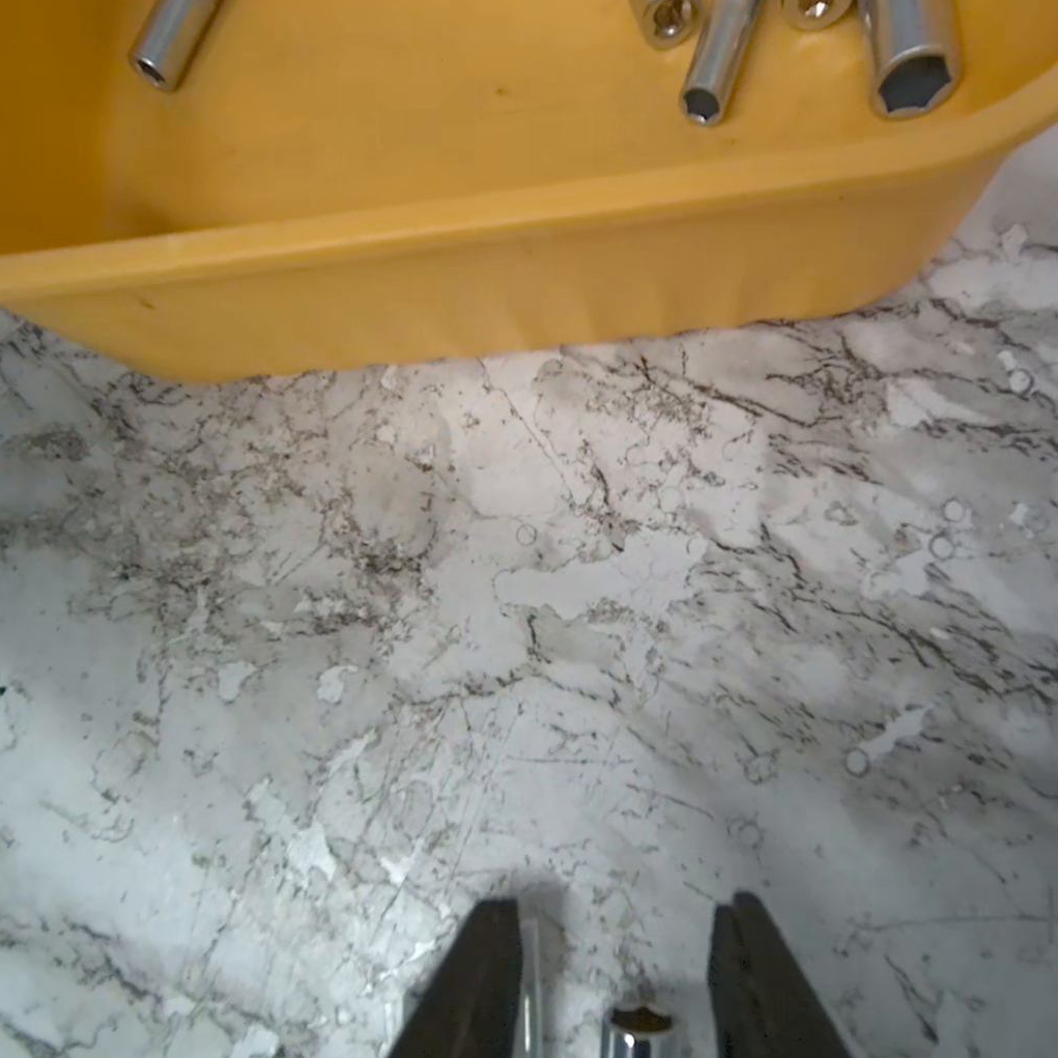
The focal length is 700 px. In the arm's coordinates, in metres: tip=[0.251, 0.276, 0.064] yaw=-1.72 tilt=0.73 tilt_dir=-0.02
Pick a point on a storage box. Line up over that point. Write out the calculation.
Storage box: pixel (399, 266)
Spot straight below the gripper: (647, 875)
Error right in the image ≈ -0.039 m
Error up in the image ≈ 0.099 m
Image right, in the arm's axes = (cos(yaw), sin(yaw)) = (cos(-1.72), sin(-1.72)) = (-0.149, -0.989)
Image up, in the arm's axes = (-sin(yaw), cos(yaw)) = (0.989, -0.149)
Move = error right × image right + error up × image up = -0.039 × (-0.149, -0.989) + 0.099 × (0.989, -0.149) = (0.104, 0.024) m
New position = tip + move = (0.251, 0.276) + (0.104, 0.024) = (0.355, 0.300) m
Distance to move = √(0.104² + 0.024²) = 0.107 m
Lined up to begin with (within 0.02 m)? 0.107 ≥ 0.02, so no
